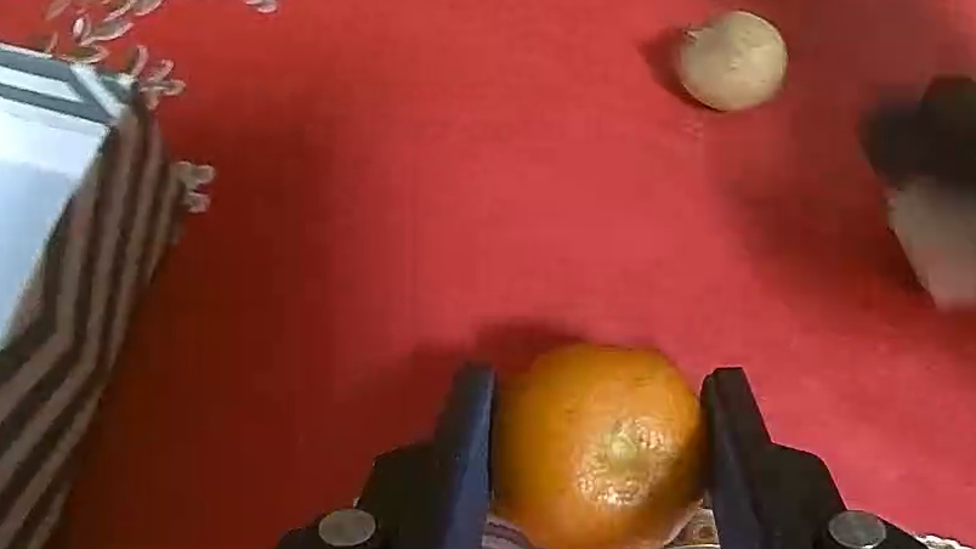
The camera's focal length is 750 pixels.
in the photo, does the bright orange at (602, 442) have to go down or up to get to the small tan fruit at (730, 64)? up
To get the bright orange at (602, 442) over to the small tan fruit at (730, 64), would it have to move closer to the camera or farther from the camera? farther
Would the small tan fruit at (730, 64) be narrow enough for fingers opened to 1 cm? (yes/no) no
